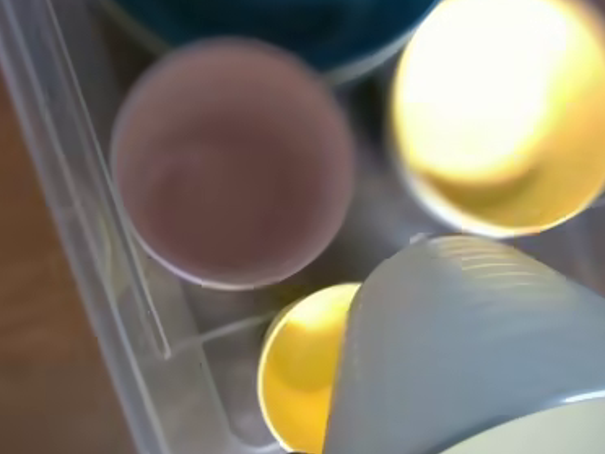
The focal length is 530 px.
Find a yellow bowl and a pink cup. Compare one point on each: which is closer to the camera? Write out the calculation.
Yellow bowl: pixel (511, 104), depth ≈ 31.0 cm
Pink cup: pixel (228, 161), depth ≈ 17.6 cm
Depths: 17.6 < 31.0
Answer: pink cup
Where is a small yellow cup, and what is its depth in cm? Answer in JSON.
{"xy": [298, 365], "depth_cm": 29.0}
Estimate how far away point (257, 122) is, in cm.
17.5
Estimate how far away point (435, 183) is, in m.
0.312
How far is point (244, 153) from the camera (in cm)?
17.7
